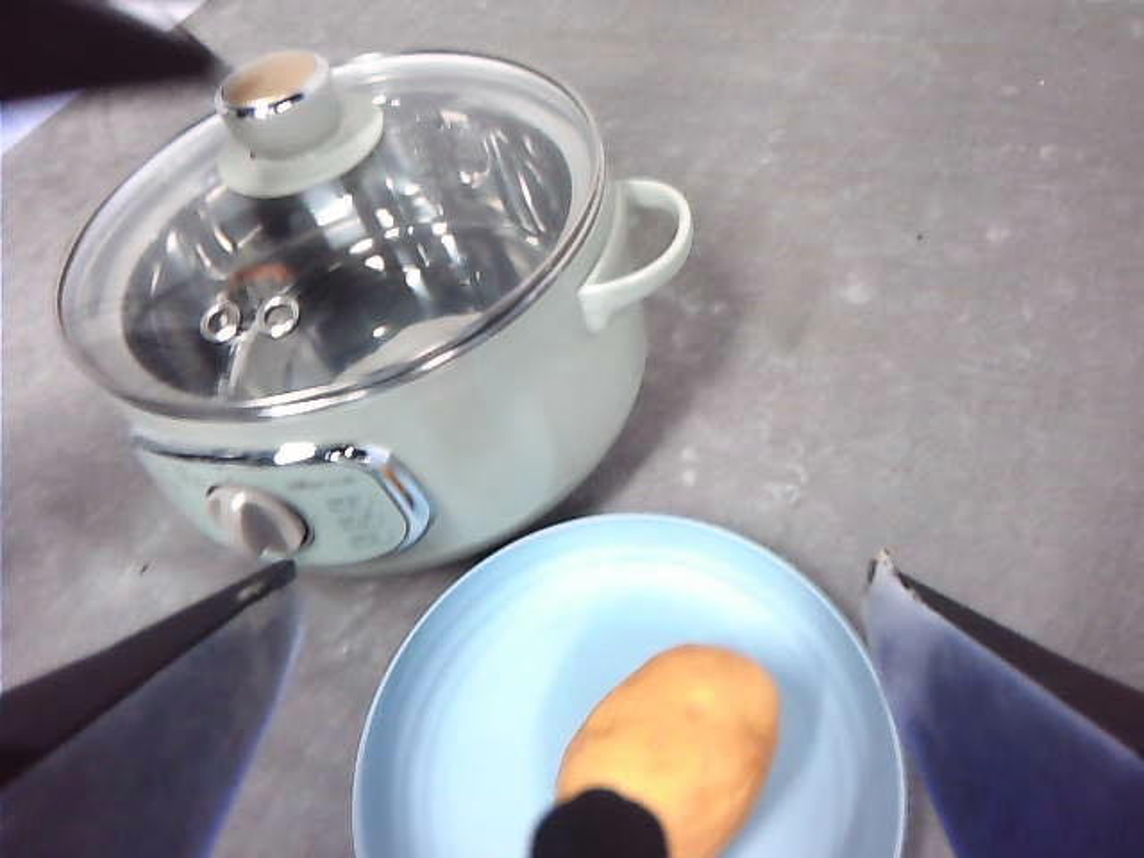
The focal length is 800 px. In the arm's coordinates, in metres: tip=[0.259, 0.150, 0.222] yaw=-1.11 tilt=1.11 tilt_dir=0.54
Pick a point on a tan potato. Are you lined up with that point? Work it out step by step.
Tan potato: at (681, 740)
Where the gripper would land, going straight down: (654, 848)
Offset right in the picture ≈ 0.010 m
Offset up in the picture ≈ 0.030 m
Picture right, in the arm's axes = (cos(yaw), sin(yaw)) = (cos(-1.11), sin(-1.11)) = (0.445, -0.896)
Picture up, in the arm's axes = (-sin(yaw), cos(yaw)) = (0.896, 0.445)
Move = offset right × picture right + offset up × picture up = 0.010 × (0.445, -0.896) + 0.030 × (0.896, 0.445) = (0.031, 0.004) m
Target = tip + move = (0.259, 0.150) + (0.031, 0.004) = (0.290, 0.154) m
Length of the move = √(0.031² + 0.004²) = 0.031 m
Lined up (within 0.02 m)? 0.031 ≥ 0.02, so no
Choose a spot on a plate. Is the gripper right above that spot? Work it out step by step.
Plate: at (506, 665)
Where the gripper would land, going straight down: (654, 848)
Offset right in the picture ≈ -0.063 m
Offset up in the picture ≈ 0.085 m
Picture right, in the arm's axes = (cos(yaw), sin(yaw)) = (cos(-1.11), sin(-1.11)) = (0.445, -0.896)
Picture up, in the arm's axes = (-sin(yaw), cos(yaw)) = (0.896, 0.445)
Move = offset right × picture right + offset up × picture up = -0.063 × (0.445, -0.896) + 0.085 × (0.896, 0.445) = (0.048, 0.094) m
Target = tip + move = (0.259, 0.150) + (0.048, 0.094) = (0.307, 0.244) m
Length of the move = √(0.048² + 0.094²) = 0.106 m
Lined up (within 0.02 m)? 0.106 ≥ 0.02, so no
